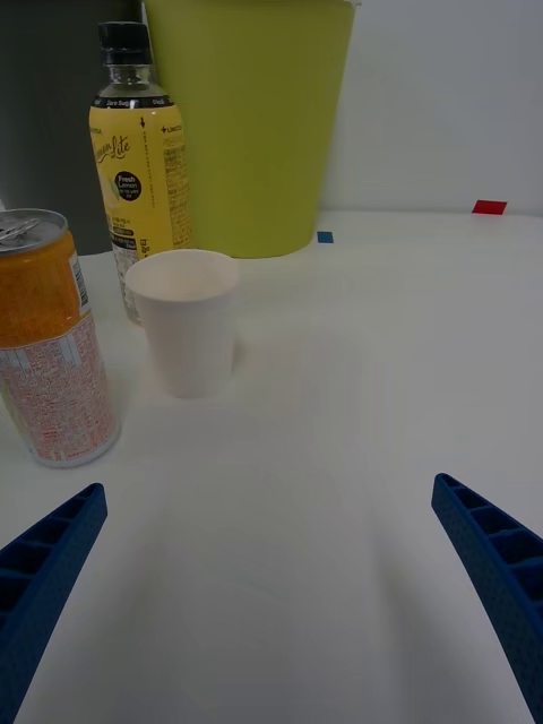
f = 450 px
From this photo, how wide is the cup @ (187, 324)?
5.8 cm.
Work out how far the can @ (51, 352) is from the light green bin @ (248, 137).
30.3 cm.
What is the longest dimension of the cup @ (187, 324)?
9.9 cm.
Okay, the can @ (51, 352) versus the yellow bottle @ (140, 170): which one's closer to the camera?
The can.
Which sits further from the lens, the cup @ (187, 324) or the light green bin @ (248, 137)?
The light green bin.
